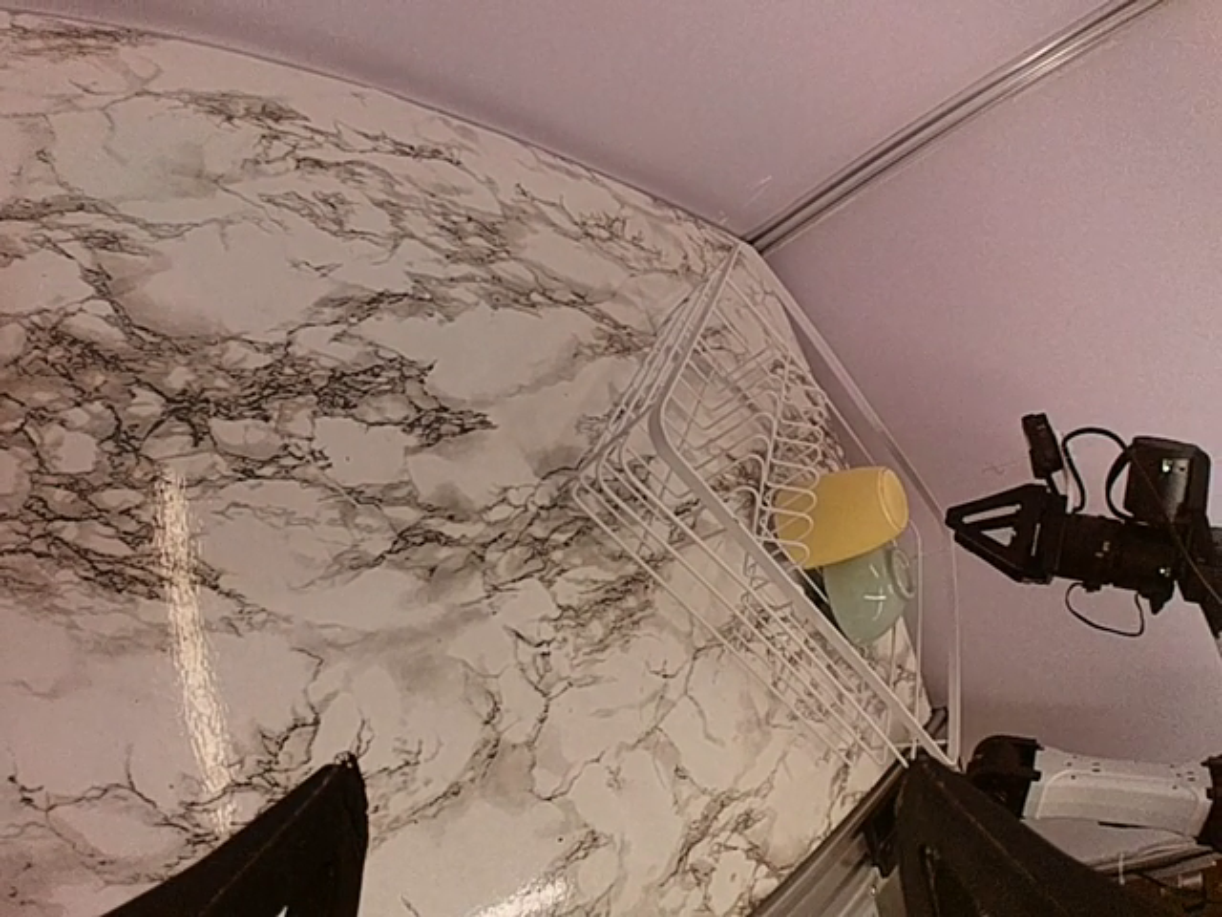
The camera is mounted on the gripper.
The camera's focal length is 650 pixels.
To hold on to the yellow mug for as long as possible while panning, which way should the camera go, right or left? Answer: Right.
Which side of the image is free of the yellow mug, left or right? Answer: Left.
